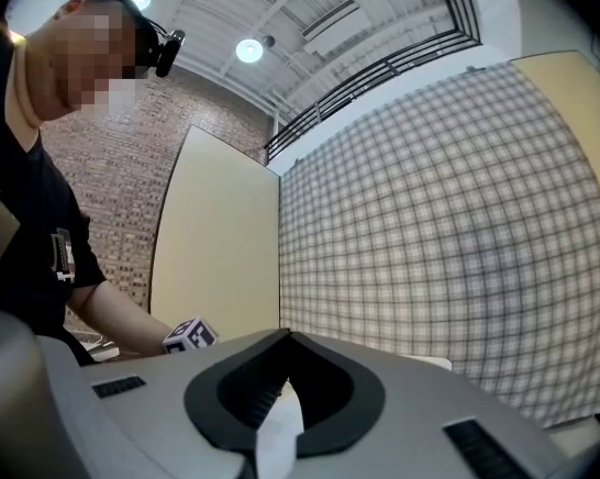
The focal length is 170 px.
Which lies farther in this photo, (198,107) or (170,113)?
(198,107)

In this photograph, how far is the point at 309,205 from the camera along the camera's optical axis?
1.152m

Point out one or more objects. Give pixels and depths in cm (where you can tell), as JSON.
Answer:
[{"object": "beige partition", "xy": [218, 222], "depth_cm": 95.2}, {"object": "bare forearm", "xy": [125, 320]}]

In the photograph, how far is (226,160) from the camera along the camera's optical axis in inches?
42.24

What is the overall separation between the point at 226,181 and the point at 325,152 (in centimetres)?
72.1

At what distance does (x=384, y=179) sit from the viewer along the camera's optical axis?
77.8 centimetres

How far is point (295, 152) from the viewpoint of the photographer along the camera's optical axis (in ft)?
8.487

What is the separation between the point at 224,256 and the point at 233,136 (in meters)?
3.027

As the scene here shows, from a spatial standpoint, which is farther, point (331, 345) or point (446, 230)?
point (446, 230)

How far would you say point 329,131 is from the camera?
2.101m

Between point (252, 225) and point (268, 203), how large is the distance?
0.273 meters

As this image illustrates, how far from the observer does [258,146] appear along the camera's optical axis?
332.1 centimetres

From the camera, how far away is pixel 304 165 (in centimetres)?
126.7

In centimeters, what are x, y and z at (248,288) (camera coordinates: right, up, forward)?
(-33.7, -32.2, 103.6)

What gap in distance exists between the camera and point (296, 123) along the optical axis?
2912 millimetres

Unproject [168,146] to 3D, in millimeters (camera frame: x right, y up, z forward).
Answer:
(-1997, 1460, 1970)

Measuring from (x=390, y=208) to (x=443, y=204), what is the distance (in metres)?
0.237

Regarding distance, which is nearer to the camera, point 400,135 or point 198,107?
point 400,135
